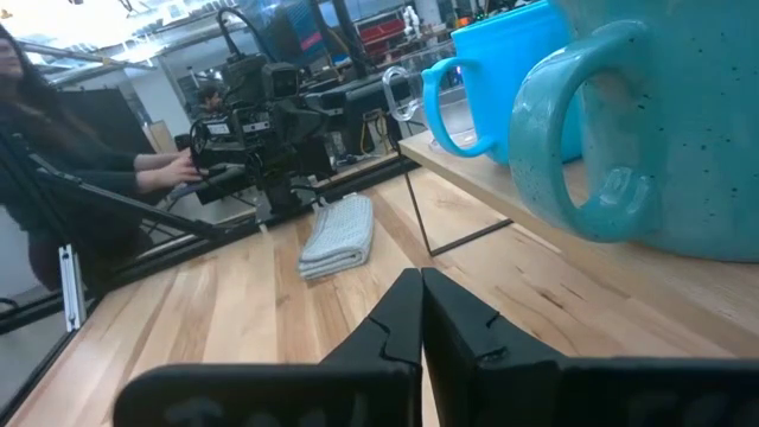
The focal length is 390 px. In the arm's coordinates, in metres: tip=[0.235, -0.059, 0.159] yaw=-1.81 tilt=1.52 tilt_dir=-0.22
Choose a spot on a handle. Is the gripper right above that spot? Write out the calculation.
Handle: pixel (610, 220)
Where the gripper would land: below the image
Error right in the image ≈ 0.065 m
Error up in the image ≈ 0.024 m
Image right, in the arm's axes = (cos(yaw), sin(yaw)) = (cos(-1.81), sin(-1.81)) = (-0.237, -0.972)
Image up, in the arm's axes = (-sin(yaw), cos(yaw)) = (0.972, -0.237)
Move = error right * image right + error up * image up = 0.065 * (-0.237, -0.972) + 0.024 * (0.972, -0.237) = (0.008, -0.069) m
Target = tip + move = (0.235, -0.059) + (0.008, -0.069) = (0.243, -0.128) m
Distance to move = sqrt(0.008^2 + (-0.069)^2) = 0.069 m
Lined up (within 0.02 m)? 0.069 >= 0.02, so no
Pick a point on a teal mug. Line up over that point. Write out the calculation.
Teal mug: pixel (657, 63)
Where the gripper would land: below the image
Error right in the image ≈ 0.080 m
Error up in the image ≈ 0.024 m
Image right, in the arm's axes = (cos(yaw), sin(yaw)) = (cos(-1.81), sin(-1.81)) = (-0.237, -0.972)
Image up, in the arm's axes = (-sin(yaw), cos(yaw)) = (0.972, -0.237)
Move = error right * image right + error up * image up = 0.080 * (-0.237, -0.972) + 0.024 * (0.972, -0.237) = (0.004, -0.083) m
Target = tip + move = (0.235, -0.059) + (0.004, -0.083) = (0.239, -0.142) m
Distance to move = sqrt(0.004^2 + (-0.083)^2) = 0.083 m
Already lined up (within 0.02 m)? 0.083 >= 0.02, so no
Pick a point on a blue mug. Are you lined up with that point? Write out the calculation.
Blue mug: pixel (506, 42)
Where the gripper would land: below the image
Error right in the image ≈ 0.070 m
Error up in the image ≈ 0.128 m
Image right, in the arm's axes = (cos(yaw), sin(yaw)) = (cos(-1.81), sin(-1.81)) = (-0.237, -0.972)
Image up, in the arm's axes = (-sin(yaw), cos(yaw)) = (0.972, -0.237)
Move = error right * image right + error up * image up = 0.070 * (-0.237, -0.972) + 0.128 * (0.972, -0.237) = (0.108, -0.098) m
Target = tip + move = (0.235, -0.059) + (0.108, -0.098) = (0.343, -0.157) m
Distance to move = sqrt(0.108^2 + (-0.098)^2) = 0.146 m
Lined up (within 0.02 m)? 0.146 >= 0.02, so no
